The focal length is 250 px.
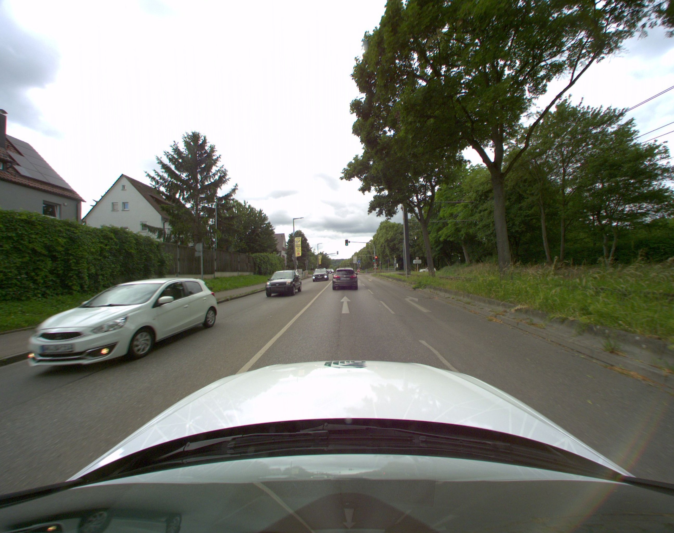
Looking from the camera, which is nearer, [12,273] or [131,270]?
[12,273]

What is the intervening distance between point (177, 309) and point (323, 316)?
153 inches

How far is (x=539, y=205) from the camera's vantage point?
75.2ft

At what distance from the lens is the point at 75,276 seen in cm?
1013

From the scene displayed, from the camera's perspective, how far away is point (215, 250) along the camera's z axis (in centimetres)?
2281

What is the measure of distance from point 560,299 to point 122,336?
954 centimetres

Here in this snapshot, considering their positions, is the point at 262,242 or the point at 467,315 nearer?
the point at 467,315

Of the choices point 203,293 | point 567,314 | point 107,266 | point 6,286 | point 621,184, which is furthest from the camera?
point 621,184

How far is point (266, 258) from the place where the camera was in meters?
34.2

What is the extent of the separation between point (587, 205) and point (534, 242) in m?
7.09

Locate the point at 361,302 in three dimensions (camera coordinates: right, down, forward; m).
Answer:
(0.86, 1.59, 10.83)

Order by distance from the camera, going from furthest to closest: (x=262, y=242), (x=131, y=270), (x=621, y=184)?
(x=262, y=242) → (x=621, y=184) → (x=131, y=270)

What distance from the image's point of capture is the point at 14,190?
17.3m

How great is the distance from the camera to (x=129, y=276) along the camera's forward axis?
1365 centimetres

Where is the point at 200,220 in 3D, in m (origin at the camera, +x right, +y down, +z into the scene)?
(-13.34, -4.10, 23.78)

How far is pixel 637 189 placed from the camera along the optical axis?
634 inches

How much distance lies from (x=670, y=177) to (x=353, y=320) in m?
22.3

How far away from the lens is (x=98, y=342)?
4699 millimetres

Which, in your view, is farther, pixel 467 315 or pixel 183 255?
pixel 183 255

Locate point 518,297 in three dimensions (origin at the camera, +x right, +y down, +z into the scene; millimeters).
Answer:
(4962, 890, 7077)

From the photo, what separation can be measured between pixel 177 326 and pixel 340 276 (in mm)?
11716

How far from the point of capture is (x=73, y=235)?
33.9 ft

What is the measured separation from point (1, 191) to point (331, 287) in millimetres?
22894
